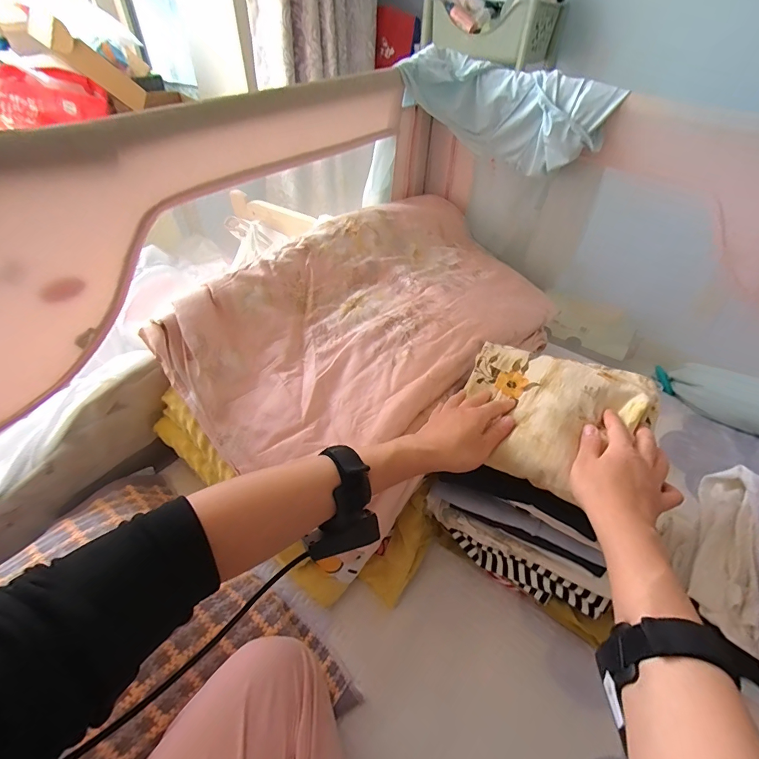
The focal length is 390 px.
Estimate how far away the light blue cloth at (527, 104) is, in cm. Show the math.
Edges: (396, 65), (605, 123)
True size: about 42.7 cm
Size in pixels = sqrt((605 - 396)^2 + (123 - 65)^2) = 217 px
Distance = focal length * true size / size in pixels = 390 * 42.7 / 217 = 76.7 cm
